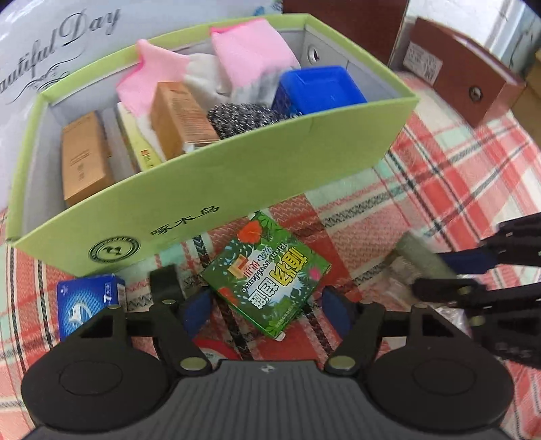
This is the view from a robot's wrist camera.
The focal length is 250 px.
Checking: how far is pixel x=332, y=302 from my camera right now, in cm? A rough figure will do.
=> Around 12 centimetres.
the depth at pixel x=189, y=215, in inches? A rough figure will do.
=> Maybe 6 inches.
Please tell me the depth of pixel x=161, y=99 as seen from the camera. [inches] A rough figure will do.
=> Estimated at 6 inches.
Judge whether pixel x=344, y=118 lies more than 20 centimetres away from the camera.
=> Nope.
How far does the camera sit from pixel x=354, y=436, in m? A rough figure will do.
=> Estimated at 0.03 metres.
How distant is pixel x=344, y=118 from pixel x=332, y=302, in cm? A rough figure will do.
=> Roughly 10 centimetres.
